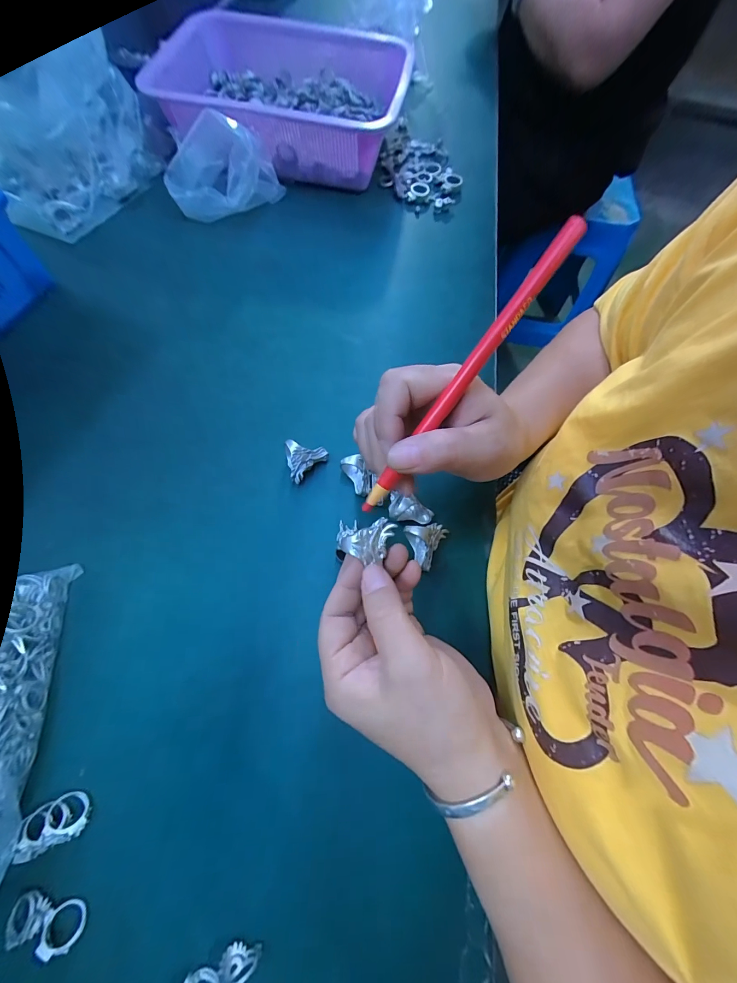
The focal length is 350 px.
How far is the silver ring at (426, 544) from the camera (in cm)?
28.3
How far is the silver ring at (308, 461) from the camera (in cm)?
30.9
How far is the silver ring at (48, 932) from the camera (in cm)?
19.8
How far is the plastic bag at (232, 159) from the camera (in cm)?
39.6
